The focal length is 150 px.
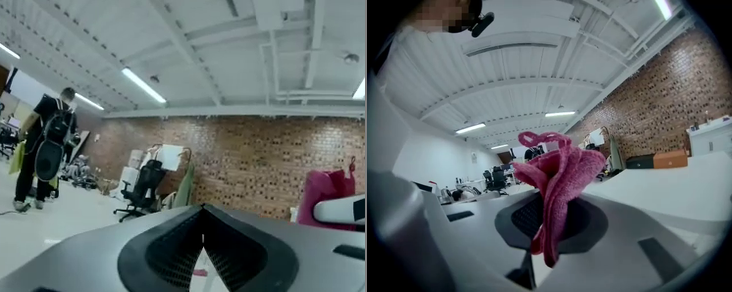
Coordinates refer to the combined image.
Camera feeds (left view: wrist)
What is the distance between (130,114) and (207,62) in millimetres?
3528

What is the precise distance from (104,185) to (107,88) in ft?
9.387

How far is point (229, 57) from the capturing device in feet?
6.653

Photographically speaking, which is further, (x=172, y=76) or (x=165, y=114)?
(x=165, y=114)

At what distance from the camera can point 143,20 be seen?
173.7cm

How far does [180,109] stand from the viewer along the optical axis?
3.774 metres

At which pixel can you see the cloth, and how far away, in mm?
(322, 193), 125 mm

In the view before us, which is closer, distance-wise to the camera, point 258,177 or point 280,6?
point 280,6

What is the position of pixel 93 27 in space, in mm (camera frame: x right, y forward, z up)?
(-1658, 1993, 2051)

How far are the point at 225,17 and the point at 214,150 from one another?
2301 mm

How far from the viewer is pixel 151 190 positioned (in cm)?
250.1

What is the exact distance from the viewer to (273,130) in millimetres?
2403

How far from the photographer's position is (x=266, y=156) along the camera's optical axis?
7.704 ft

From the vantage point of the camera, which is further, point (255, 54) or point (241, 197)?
point (241, 197)

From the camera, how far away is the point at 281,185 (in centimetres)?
207.9

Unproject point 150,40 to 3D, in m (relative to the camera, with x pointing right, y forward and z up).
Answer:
(-0.571, 2.104, 1.738)

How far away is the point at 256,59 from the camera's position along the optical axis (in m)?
1.873

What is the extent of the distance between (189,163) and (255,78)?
1.987 meters
